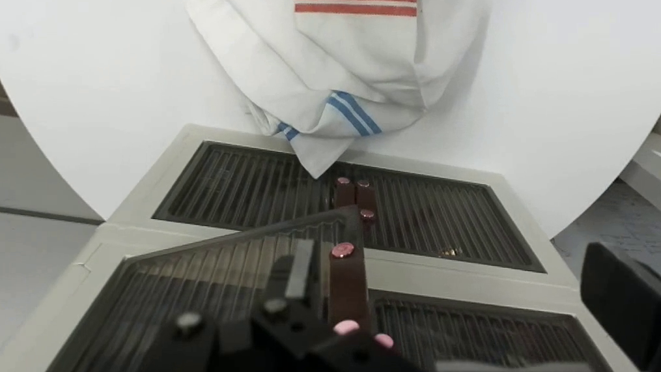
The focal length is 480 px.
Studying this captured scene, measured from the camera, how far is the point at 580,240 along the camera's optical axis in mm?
1259

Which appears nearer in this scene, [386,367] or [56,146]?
[386,367]

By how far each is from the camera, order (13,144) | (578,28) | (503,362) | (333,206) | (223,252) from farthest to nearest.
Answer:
(13,144)
(578,28)
(333,206)
(223,252)
(503,362)

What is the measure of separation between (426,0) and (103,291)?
1.445 feet

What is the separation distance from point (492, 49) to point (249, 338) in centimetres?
62.6

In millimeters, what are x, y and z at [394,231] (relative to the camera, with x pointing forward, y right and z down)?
(519, 71, 50)

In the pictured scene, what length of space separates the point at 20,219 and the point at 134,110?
0.498 meters

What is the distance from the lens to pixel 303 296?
124 millimetres

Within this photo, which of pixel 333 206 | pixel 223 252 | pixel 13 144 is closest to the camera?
pixel 223 252

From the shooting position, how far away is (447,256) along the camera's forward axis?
0.483m

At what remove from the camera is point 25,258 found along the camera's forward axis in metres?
0.895

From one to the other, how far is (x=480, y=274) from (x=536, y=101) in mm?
342

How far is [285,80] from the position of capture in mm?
588

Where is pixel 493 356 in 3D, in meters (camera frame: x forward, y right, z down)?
(0.371, 0.131, 0.137)

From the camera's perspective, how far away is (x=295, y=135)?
0.594 m

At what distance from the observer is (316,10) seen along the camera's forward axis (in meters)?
0.563

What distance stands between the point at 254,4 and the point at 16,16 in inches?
12.25

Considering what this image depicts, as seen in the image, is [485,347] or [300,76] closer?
[485,347]

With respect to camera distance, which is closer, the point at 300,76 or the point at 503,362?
the point at 503,362

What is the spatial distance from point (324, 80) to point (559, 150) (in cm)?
38.9

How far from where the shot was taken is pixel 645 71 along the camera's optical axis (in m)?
0.655

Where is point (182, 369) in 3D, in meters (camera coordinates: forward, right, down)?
(0.094, -0.029, 0.036)

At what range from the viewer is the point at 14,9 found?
2.073ft
